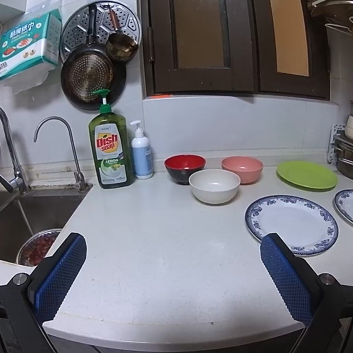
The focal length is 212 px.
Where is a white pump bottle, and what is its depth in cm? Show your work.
Location: (141, 155)
Opposite edges: (137, 120), (145, 179)
Apparent span = √((145 − 137)² + (179 − 120)²) = 60 px
Physical span ≈ 18.3 cm
Depth = focal length × physical span / apparent span = 212 × 18.3 / 60 = 64.7 cm
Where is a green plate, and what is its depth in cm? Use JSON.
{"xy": [306, 175], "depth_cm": 60.7}
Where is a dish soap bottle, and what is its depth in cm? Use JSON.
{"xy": [109, 150], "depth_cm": 57.4}
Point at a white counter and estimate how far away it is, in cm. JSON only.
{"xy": [162, 250], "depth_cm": 37.4}
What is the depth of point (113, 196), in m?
0.57
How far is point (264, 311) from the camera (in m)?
0.23
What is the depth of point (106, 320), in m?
0.23
